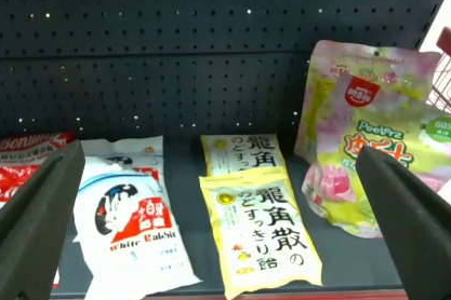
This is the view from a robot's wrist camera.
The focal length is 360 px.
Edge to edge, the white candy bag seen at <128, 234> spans 12 centimetres.
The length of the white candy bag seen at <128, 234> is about 18 centimetres.
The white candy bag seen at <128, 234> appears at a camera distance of 43 centimetres.
